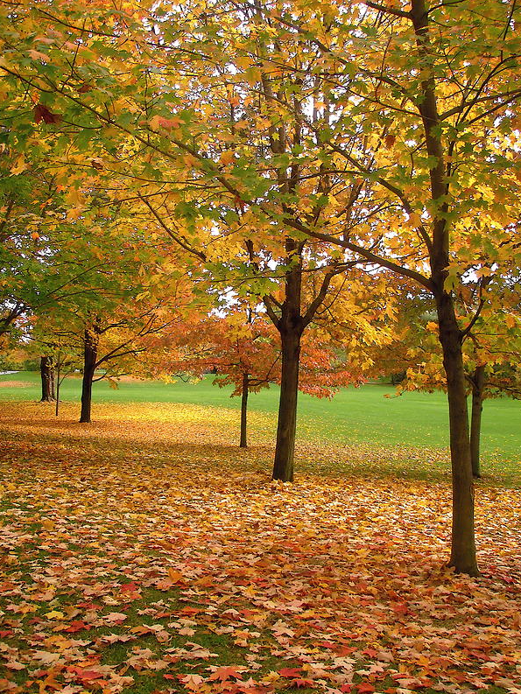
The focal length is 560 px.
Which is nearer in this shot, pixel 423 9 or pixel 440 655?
pixel 440 655

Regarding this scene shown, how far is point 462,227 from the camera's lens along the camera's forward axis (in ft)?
25.6

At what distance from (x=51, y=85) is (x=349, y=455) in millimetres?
18066

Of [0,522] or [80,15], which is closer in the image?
[80,15]

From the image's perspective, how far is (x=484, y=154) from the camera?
5251mm

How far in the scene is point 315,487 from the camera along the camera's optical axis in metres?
12.0

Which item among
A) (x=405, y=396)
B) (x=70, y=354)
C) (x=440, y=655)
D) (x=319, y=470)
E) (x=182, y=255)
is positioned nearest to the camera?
(x=440, y=655)

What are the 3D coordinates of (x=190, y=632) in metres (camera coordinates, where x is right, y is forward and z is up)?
(-0.54, 4.27, -2.20)

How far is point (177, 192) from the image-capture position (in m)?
5.34

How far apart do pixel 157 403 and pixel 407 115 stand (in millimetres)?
38998

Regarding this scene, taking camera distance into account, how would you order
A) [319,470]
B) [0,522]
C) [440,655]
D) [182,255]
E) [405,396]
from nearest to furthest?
[440,655] → [0,522] → [182,255] → [319,470] → [405,396]

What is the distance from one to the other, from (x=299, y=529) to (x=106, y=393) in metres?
49.0

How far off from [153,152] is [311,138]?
2744mm

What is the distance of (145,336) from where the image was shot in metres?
21.3

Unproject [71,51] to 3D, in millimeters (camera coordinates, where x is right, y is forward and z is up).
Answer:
(-1372, 4065, 2145)

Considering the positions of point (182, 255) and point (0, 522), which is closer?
point (0, 522)

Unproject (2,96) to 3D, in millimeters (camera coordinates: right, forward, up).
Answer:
(-1793, 3881, 1737)

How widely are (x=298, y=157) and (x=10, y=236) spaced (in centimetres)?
1015

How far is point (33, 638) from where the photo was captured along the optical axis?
389 cm

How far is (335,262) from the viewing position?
834 centimetres

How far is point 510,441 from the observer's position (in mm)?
26825

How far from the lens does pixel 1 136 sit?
5247mm

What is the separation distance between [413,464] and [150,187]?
1531 cm
